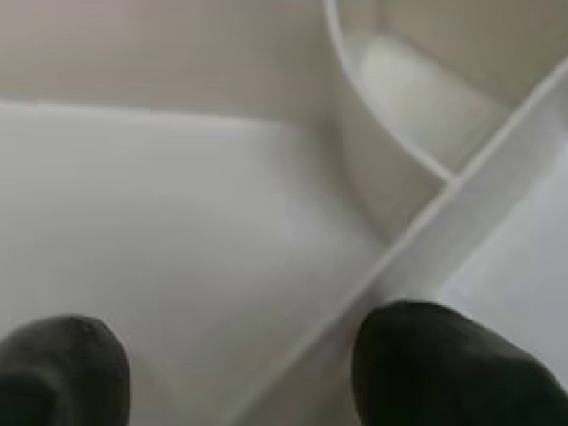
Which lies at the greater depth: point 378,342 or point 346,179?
point 346,179
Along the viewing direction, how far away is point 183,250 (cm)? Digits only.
12.4
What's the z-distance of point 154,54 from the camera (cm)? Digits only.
13.2
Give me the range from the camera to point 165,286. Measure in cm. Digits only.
12.0
